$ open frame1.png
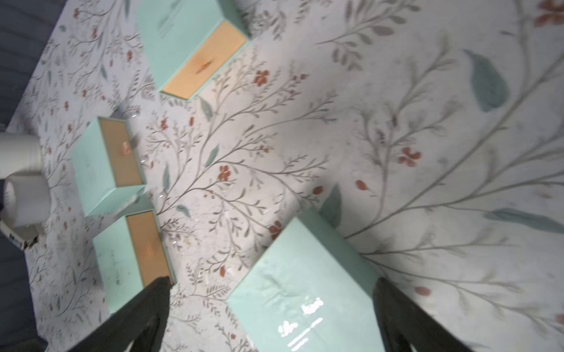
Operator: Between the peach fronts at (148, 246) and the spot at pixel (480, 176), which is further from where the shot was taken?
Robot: The peach fronts at (148, 246)
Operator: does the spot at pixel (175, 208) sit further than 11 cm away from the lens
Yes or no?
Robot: Yes
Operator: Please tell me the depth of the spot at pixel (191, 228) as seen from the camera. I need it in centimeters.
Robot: 22.7 cm
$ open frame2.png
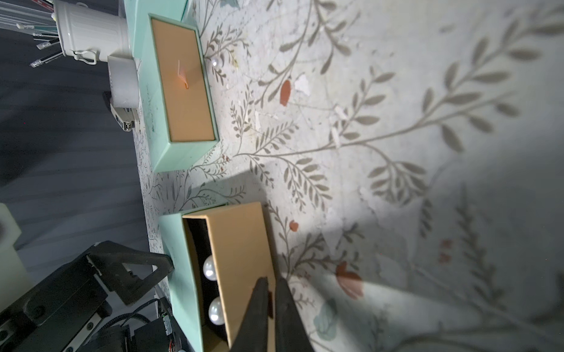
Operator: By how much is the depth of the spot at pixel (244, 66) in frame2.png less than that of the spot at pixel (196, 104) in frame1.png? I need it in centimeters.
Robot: 9.4 cm
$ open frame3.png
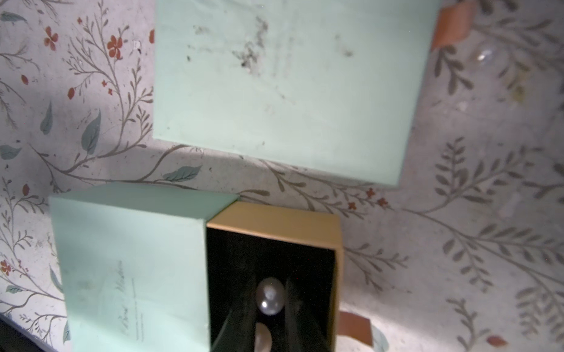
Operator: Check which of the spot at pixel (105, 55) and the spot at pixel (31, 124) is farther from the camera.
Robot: The spot at pixel (31, 124)
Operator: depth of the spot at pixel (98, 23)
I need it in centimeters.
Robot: 12.0 cm
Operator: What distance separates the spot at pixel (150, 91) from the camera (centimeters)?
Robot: 11.8 cm
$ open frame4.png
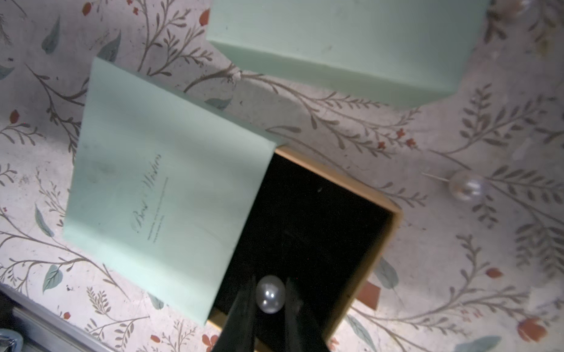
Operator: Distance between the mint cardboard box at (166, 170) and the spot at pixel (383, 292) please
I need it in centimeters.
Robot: 13.0 cm
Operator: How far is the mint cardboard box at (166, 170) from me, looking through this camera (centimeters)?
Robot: 9.2 cm
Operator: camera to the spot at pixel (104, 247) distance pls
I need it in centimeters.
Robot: 10.5 cm
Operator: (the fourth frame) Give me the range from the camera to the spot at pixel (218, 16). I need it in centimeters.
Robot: 7.7 cm
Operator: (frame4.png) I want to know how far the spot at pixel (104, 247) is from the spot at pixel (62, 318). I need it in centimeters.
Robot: 13.9 cm
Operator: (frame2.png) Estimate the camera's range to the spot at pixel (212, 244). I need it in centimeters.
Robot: 10.0 cm
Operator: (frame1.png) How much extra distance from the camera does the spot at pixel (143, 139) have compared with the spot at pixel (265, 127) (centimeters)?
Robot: 7.9 cm
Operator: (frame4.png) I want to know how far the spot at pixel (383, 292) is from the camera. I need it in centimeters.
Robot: 11.9 cm
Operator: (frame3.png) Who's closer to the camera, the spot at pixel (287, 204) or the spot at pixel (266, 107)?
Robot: The spot at pixel (266, 107)
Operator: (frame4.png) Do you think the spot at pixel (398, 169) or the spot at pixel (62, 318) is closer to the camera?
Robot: The spot at pixel (398, 169)
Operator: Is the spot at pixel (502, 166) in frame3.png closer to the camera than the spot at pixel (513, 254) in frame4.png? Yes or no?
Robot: Yes
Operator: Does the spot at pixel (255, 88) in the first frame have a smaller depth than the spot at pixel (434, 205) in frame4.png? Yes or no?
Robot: No
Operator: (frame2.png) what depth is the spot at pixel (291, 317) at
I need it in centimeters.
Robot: 7.1 cm
